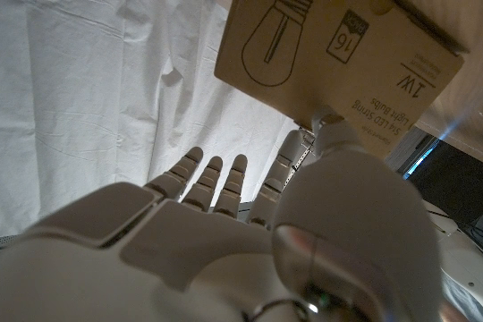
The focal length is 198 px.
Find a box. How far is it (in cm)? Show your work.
Position in the image: (328, 54)
Endpoints: (229, 14), (436, 97)
Span in pixels = sqrt((436 - 229)^2 + (97 - 14)^2) = 223 px
Real span: about 15.0 cm
Distance from the camera = focal length * real span / span in pixels = 198 * 15.0 / 223 = 13.3 cm
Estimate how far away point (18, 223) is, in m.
0.659
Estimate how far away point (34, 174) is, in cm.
60.2
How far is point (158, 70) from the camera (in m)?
0.625
